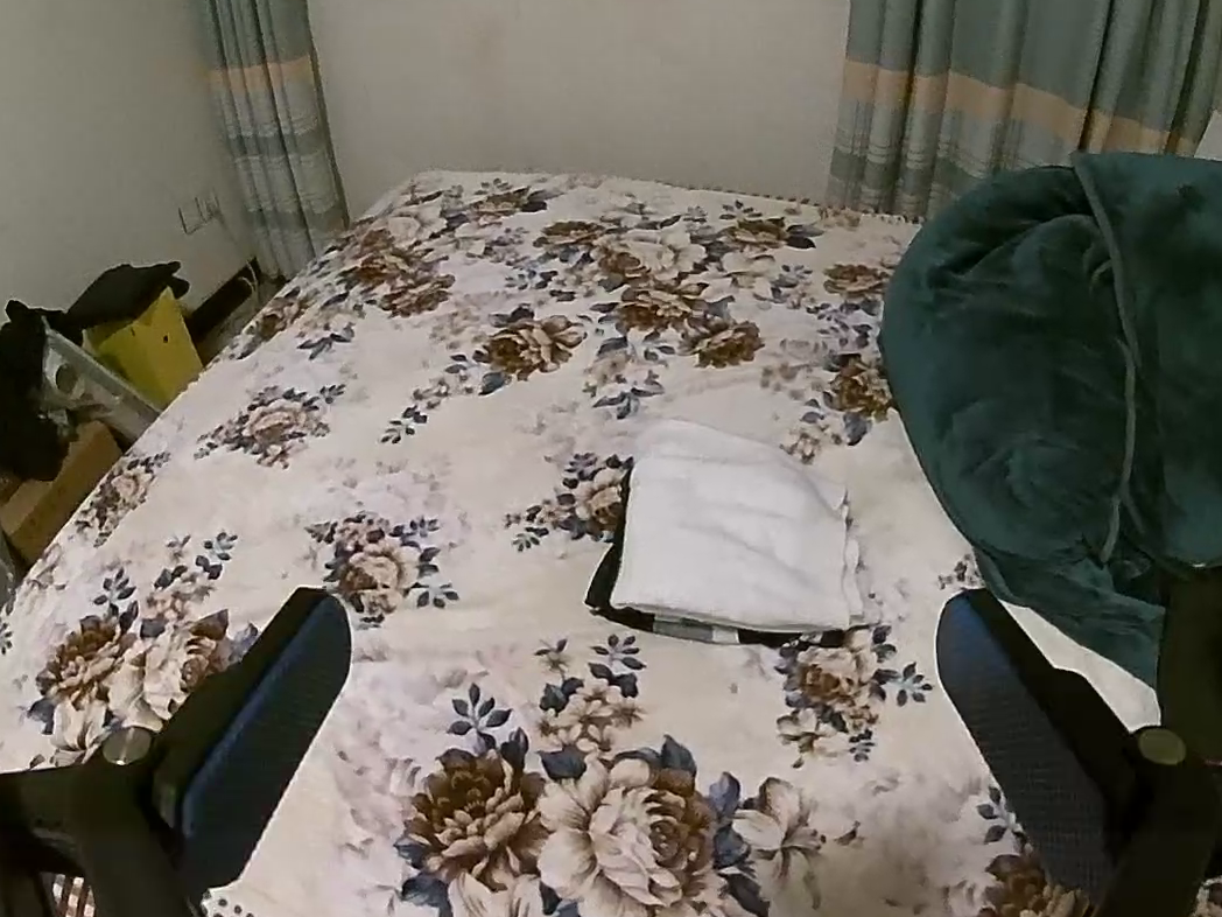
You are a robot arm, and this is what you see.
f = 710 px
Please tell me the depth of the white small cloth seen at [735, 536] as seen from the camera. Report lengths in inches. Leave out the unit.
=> 29.6
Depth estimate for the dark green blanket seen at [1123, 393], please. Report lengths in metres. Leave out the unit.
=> 0.805
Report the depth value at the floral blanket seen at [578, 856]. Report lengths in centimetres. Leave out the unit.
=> 57.9
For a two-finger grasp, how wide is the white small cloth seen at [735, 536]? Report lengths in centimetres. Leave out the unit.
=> 25.8
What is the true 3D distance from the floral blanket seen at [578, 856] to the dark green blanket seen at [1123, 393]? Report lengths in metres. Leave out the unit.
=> 0.871
